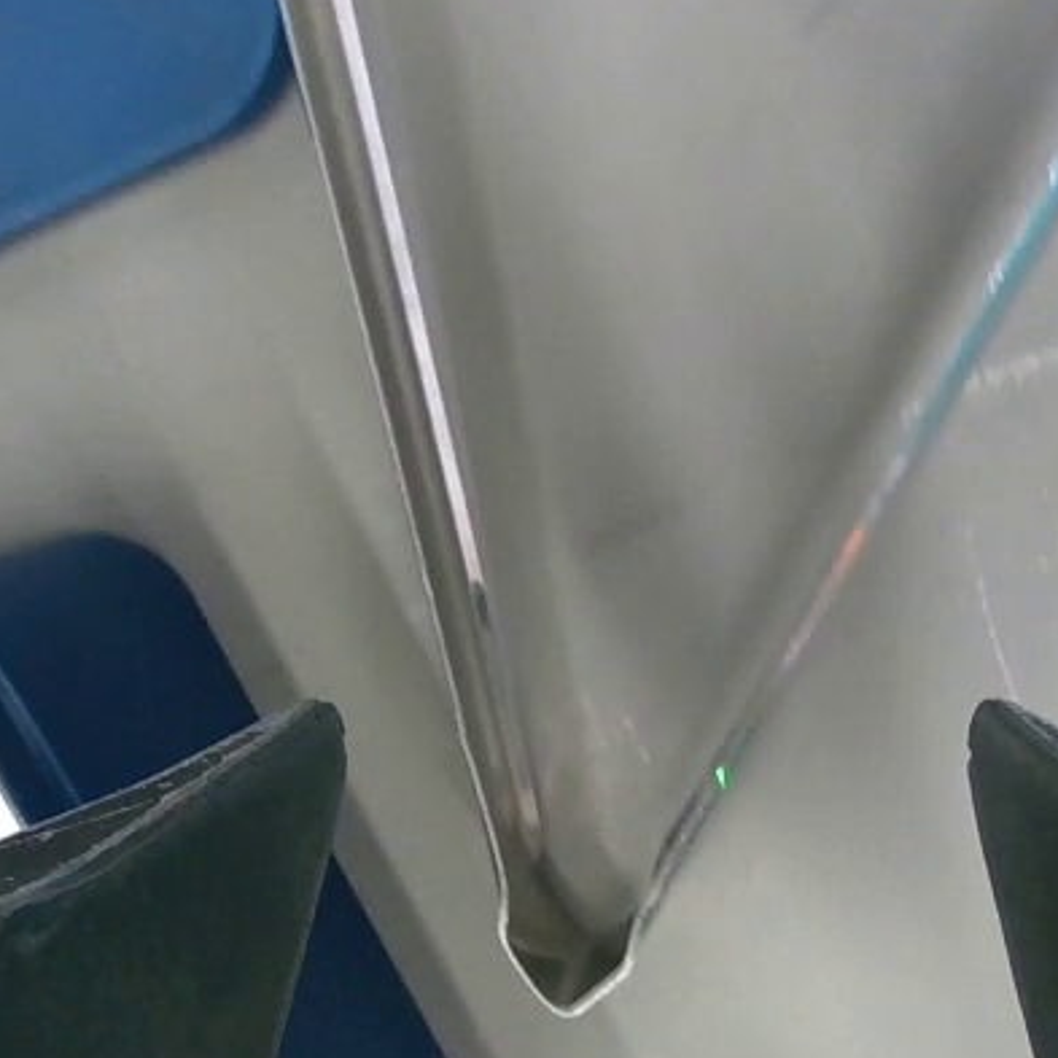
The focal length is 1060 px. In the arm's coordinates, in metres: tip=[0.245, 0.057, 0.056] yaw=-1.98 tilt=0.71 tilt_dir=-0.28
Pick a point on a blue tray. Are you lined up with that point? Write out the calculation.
Blue tray: pixel (9, 68)
Going straight down, the gripper lands at: (685, 650)
Offset right in the picture ≈ -0.118 m
Offset up in the picture ≈ 0.100 m
Picture right, in the arm's axes = (cos(yaw), sin(yaw)) = (cos(-1.98), sin(-1.98)) = (-0.398, -0.917)
Picture up, in the arm's axes = (-sin(yaw), cos(yaw)) = (0.917, -0.398)
Move = offset right · picture right + offset up · picture up = -0.118 · (-0.398, -0.917) + 0.100 · (0.917, -0.398) = (0.139, 0.068) m
Goal = tip + move = (0.245, 0.057) + (0.139, 0.068) = (0.384, 0.125) m
Distance to move = √(0.139² + 0.068²) = 0.155 m
Lined up (within 0.02 m)? 0.155 ≥ 0.02, so no
